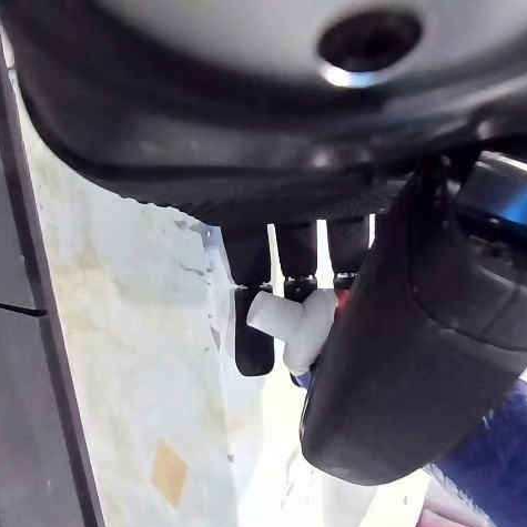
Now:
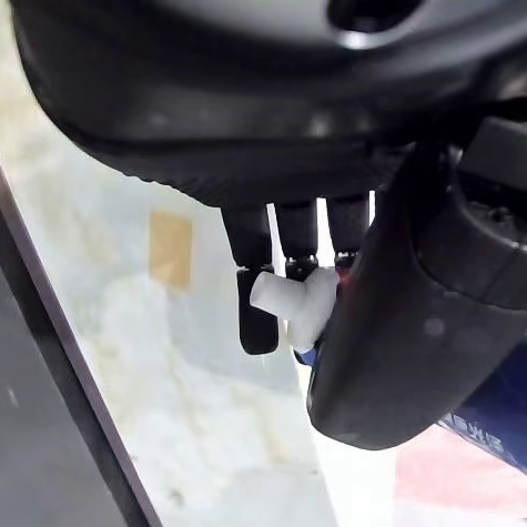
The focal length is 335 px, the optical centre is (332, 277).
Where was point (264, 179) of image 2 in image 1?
on the gripper
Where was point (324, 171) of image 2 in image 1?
on the gripper
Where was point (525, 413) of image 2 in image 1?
on the gripper
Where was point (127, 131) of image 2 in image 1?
on the gripper
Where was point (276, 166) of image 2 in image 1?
on the gripper
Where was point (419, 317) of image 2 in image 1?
on the gripper
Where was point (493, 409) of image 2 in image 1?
on the gripper
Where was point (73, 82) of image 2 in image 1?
on the gripper
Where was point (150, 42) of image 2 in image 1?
on the gripper
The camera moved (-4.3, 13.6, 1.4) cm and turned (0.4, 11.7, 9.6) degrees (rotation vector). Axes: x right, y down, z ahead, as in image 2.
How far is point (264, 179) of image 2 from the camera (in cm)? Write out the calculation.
Same point in image 1: it moves with the camera, so can't triangulate
Depth ≈ 7.3 cm
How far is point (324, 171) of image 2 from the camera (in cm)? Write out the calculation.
Same point in image 1: it moves with the camera, so can't triangulate
Depth ≈ 6.9 cm
